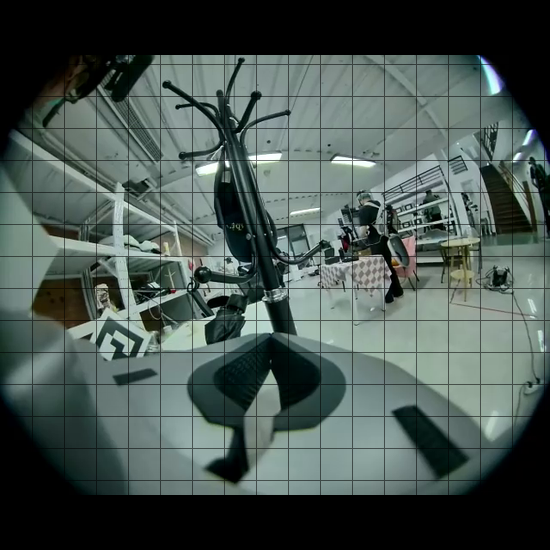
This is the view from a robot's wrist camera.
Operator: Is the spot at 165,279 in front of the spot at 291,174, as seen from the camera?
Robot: Yep.
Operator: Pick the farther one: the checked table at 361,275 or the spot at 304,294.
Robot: spot at 304,294
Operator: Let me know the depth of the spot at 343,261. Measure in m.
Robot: 1.65
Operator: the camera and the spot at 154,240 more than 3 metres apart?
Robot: Nope.
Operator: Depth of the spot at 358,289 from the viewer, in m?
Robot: 2.38
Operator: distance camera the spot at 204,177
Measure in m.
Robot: 1.88
